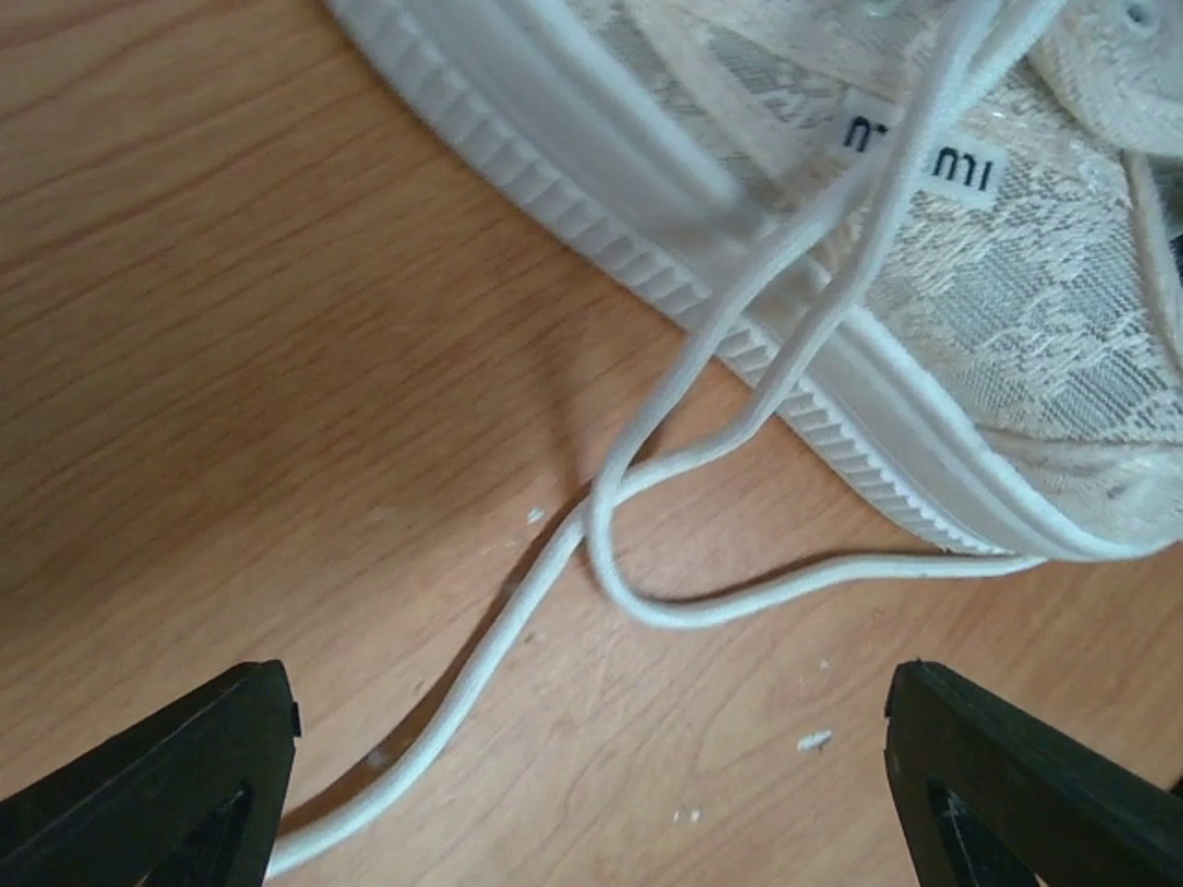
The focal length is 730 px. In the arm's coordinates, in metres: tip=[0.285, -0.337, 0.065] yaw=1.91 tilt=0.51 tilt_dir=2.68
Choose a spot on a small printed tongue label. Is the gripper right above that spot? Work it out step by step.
Small printed tongue label: pixel (967, 167)
Where the gripper would land: (489, 598)
Error right in the picture ≈ 0.053 m
Error up in the picture ≈ 0.072 m
Picture right, in the arm's axes = (cos(yaw), sin(yaw)) = (cos(1.91), sin(1.91)) = (-0.333, 0.943)
Picture up, in the arm's axes = (-sin(yaw), cos(yaw)) = (-0.943, -0.333)
Move = error right * picture right + error up * picture up = 0.053 * (-0.333, 0.943) + 0.072 * (-0.943, -0.333) = (-0.086, 0.026) m
Target = tip + move = (0.285, -0.337) + (-0.086, 0.026) = (0.199, -0.311) m
Length of the move = sqrt((-0.086)^2 + 0.026^2) = 0.090 m
Lined up (within 0.02 m)? 0.090 >= 0.02, so no
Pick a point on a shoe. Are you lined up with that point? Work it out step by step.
Shoe: pixel (901, 207)
Where the gripper would land: (489, 598)
Error right in the picture ≈ 0.041 m
Error up in the picture ≈ 0.066 m
Picture right, in the arm's axes = (cos(yaw), sin(yaw)) = (cos(1.91), sin(1.91)) = (-0.333, 0.943)
Picture up, in the arm's axes = (-sin(yaw), cos(yaw)) = (-0.943, -0.333)
Move = error right * picture right + error up * picture up = 0.041 * (-0.333, 0.943) + 0.066 * (-0.943, -0.333) = (-0.076, 0.017) m
Target = tip + move = (0.285, -0.337) + (-0.076, 0.017) = (0.209, -0.320) m
Length of the move = sqrt((-0.076)^2 + 0.017^2) = 0.078 m
Lined up (within 0.02 m)? 0.078 >= 0.02, so no
